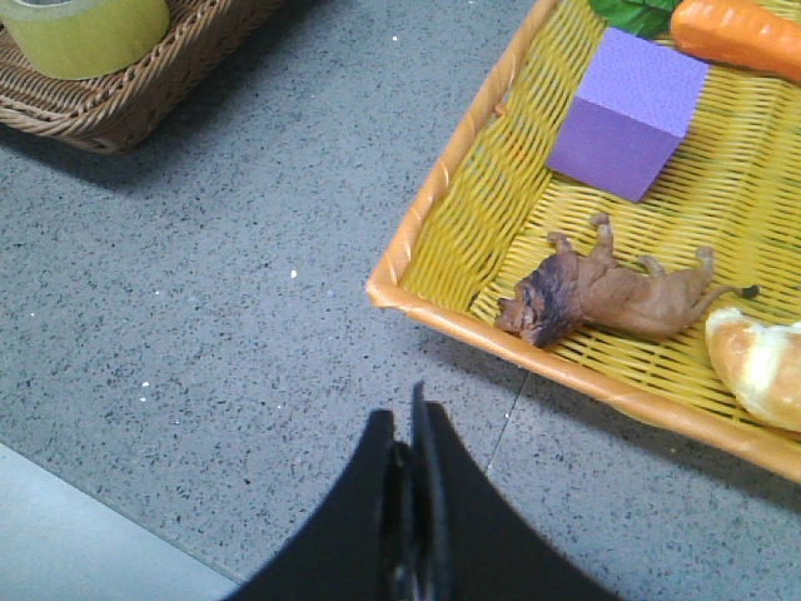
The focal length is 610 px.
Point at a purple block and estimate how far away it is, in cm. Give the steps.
Pixel: (630, 113)
Opposite edges: (576, 94), (681, 138)
Size in the image = sqrt((681 - 576)^2 + (138 - 94)^2) = 114 px
True size: about 5.7 cm
Depth = focal length * true size / size in the image = 610 * 5.7 / 114 = 30.5 cm
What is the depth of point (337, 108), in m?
0.439
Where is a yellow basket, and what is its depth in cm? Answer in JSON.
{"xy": [468, 238], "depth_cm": 32.3}
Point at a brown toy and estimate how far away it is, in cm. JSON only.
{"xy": [573, 288], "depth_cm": 29.9}
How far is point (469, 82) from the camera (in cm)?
44.6
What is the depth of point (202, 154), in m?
0.422
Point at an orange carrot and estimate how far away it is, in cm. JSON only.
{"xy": [735, 31], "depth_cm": 39.4}
